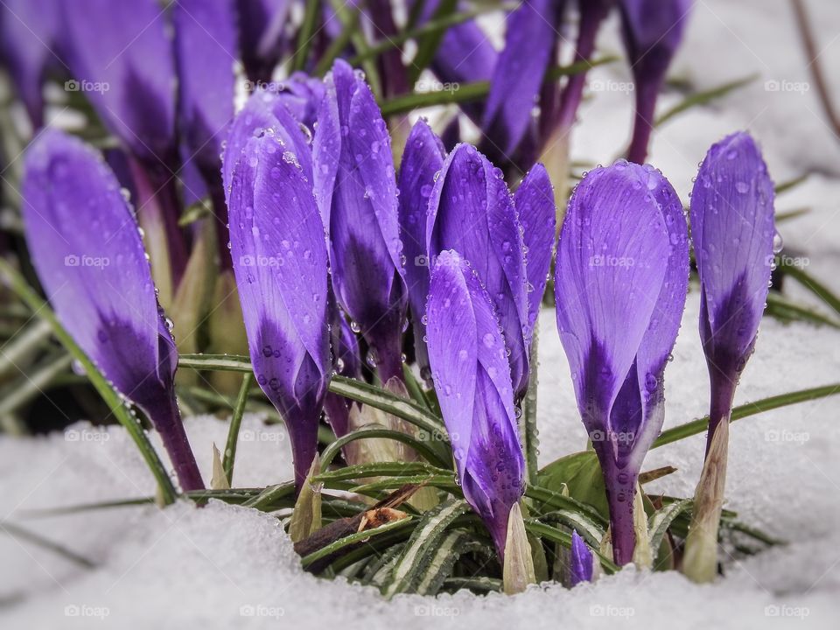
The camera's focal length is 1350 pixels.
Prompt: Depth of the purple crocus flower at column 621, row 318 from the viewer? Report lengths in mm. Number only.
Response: 273

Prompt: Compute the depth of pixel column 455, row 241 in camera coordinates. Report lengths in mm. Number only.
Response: 285

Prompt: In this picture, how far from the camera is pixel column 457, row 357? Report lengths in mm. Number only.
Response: 272

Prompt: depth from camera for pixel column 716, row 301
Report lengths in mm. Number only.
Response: 283

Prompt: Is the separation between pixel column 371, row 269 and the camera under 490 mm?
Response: Yes

